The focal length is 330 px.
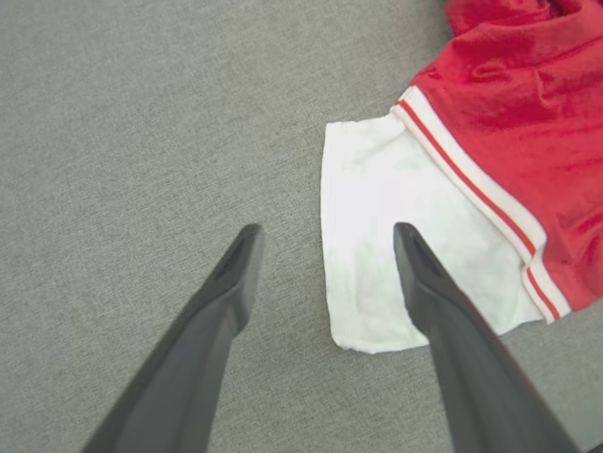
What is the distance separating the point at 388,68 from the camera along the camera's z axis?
0.202 m

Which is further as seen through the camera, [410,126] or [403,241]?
[410,126]

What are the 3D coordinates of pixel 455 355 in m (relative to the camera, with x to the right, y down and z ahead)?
(0.031, 0.026, 0.066)

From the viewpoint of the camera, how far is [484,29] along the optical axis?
0.165m

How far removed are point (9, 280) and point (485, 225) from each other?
0.971 feet

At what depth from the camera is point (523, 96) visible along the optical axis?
6.55 inches

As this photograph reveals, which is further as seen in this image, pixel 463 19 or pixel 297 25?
pixel 297 25

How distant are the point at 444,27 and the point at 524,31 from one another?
0.179 feet

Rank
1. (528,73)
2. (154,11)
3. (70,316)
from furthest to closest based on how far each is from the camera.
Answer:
(154,11), (70,316), (528,73)

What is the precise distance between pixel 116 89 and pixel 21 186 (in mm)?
91

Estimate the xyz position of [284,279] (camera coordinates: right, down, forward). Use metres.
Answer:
(-0.010, 0.031, 0.194)

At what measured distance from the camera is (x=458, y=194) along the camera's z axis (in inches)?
7.24

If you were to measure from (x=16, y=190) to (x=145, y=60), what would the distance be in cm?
12.4

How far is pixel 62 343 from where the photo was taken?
8.06 inches

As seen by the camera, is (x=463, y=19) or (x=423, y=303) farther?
(x=463, y=19)

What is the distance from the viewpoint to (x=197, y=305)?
7.5 cm

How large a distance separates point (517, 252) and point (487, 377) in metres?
0.145

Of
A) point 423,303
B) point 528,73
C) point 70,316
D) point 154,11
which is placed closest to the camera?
point 423,303

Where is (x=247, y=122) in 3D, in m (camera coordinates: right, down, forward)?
(-0.034, -0.067, 0.207)

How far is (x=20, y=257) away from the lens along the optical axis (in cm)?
21.5

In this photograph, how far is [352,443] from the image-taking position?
0.615 feet

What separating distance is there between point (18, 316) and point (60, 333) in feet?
0.108

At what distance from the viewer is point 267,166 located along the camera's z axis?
0.202 metres
